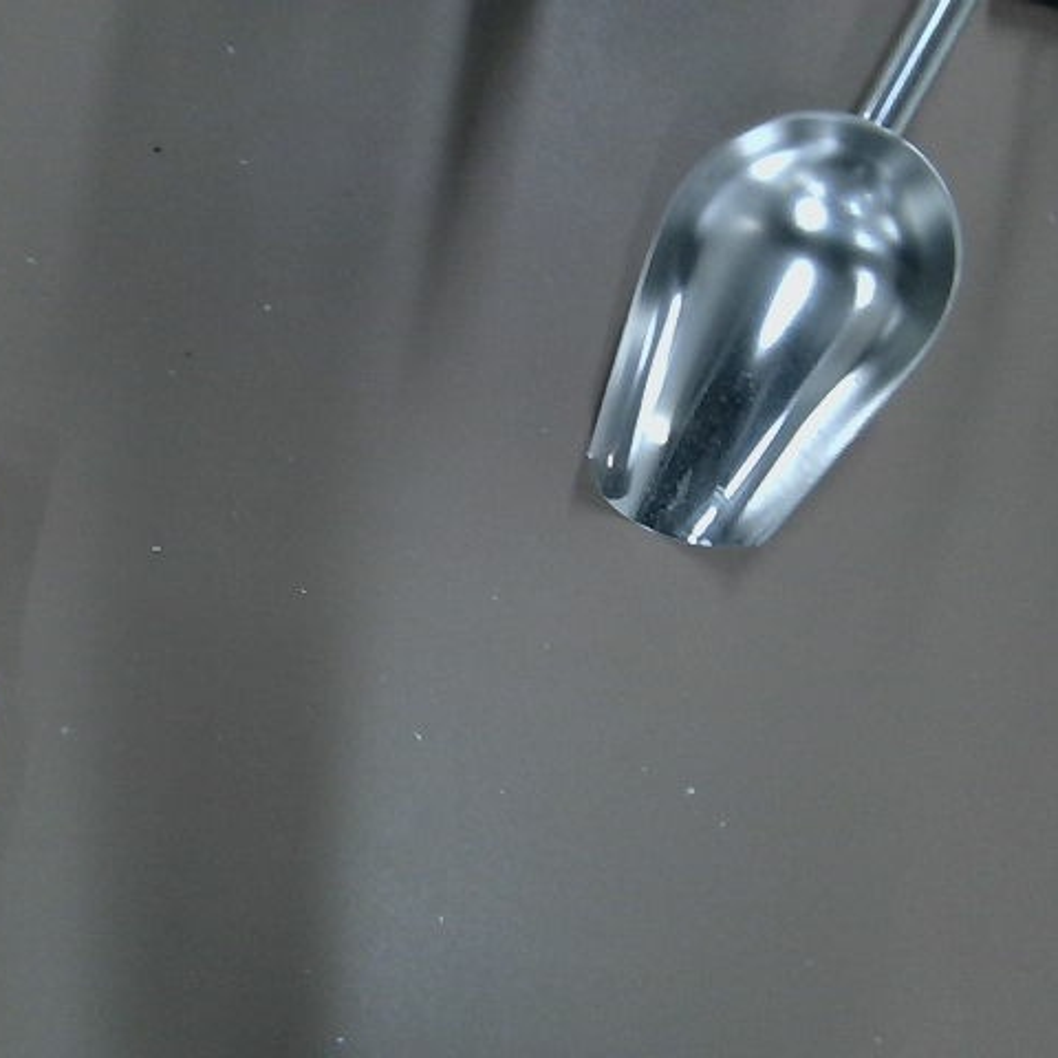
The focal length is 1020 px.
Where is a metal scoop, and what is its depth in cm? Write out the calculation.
Location: (796, 287)
Edge pixels: (693, 543), (886, 60)
Span in pixels = √((886 - 693)² + (543 - 60)²) = 520 px
Real span ≈ 18.3 cm
Distance = focal length × real span / span in pixels = 1020 × 18.3 / 520 = 35.9 cm
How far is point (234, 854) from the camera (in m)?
0.376
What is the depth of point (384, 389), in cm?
36.7
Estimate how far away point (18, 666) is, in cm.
37.1
